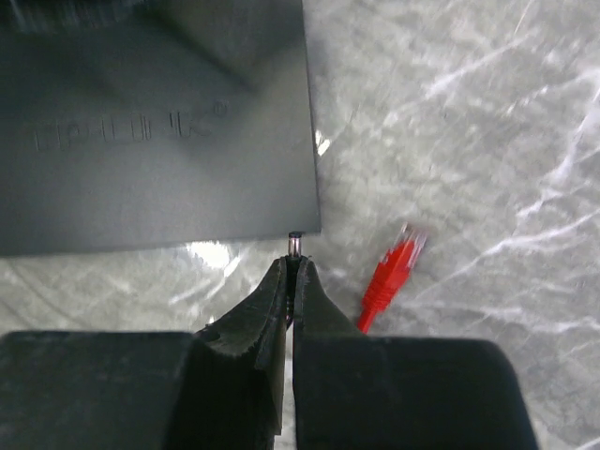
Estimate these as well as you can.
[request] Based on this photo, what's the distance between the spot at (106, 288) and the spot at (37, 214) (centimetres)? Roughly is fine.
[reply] 5cm
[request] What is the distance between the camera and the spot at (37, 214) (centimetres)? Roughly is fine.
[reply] 15cm
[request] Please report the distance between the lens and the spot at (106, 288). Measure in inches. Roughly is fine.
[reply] 7in
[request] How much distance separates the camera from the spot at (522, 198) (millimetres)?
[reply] 167mm
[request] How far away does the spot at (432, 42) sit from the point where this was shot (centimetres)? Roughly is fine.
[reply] 16cm
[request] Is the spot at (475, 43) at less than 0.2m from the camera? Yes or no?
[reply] yes
